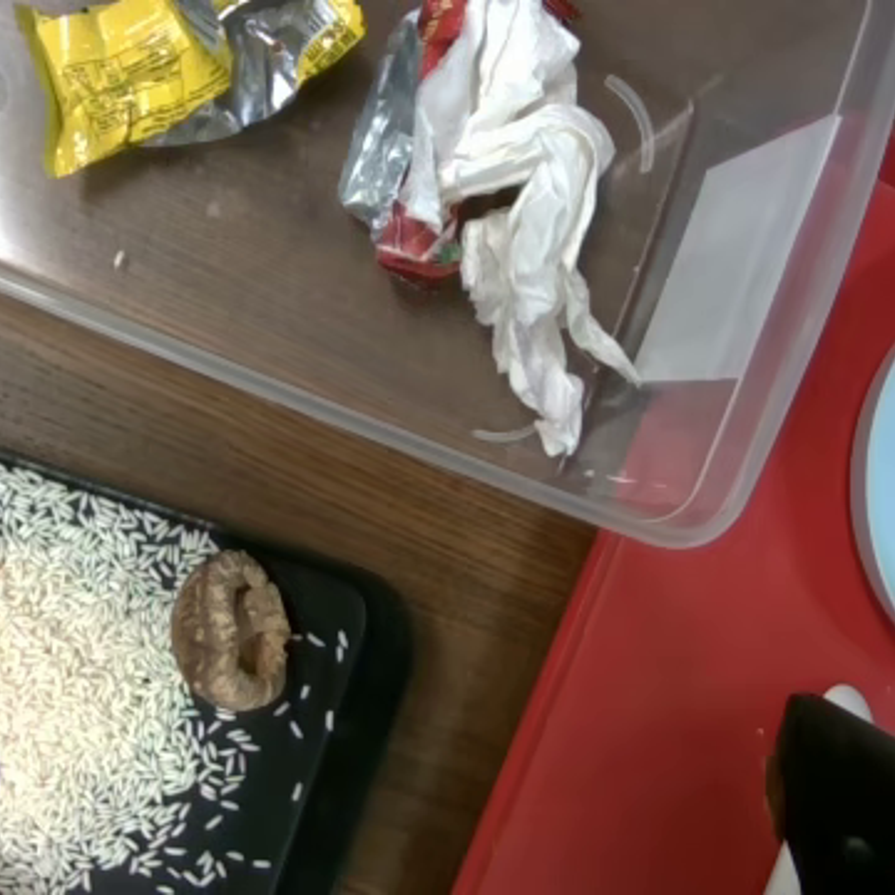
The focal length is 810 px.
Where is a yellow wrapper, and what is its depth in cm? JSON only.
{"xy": [135, 65], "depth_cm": 25.1}
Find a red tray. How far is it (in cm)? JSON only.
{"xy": [722, 625], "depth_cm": 30.8}
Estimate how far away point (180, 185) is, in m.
0.28
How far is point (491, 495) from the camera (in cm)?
29.6
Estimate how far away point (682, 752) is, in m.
0.30
